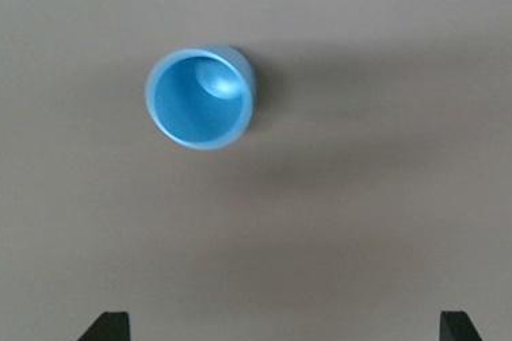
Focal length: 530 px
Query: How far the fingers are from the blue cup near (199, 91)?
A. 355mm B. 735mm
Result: A
